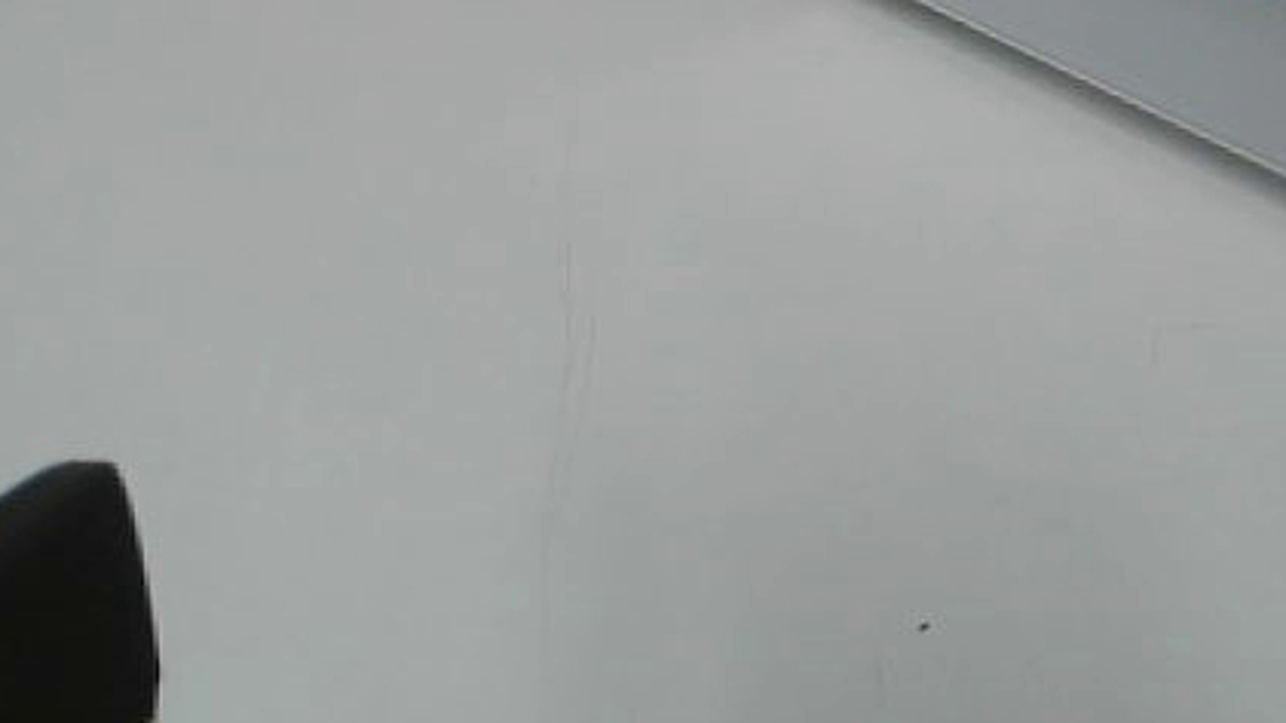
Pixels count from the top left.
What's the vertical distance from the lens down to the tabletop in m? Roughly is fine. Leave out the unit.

0.35

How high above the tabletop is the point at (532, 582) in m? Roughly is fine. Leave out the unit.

0.00

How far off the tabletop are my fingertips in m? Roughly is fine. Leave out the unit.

0.24

